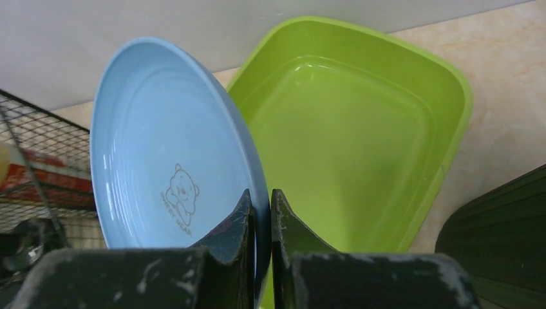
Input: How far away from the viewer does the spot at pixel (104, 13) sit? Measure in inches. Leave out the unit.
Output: 14.1
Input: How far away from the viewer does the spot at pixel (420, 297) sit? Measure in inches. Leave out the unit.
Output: 1.2
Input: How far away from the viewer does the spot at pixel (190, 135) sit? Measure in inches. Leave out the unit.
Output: 7.0
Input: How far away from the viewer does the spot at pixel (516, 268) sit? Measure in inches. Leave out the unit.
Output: 6.9
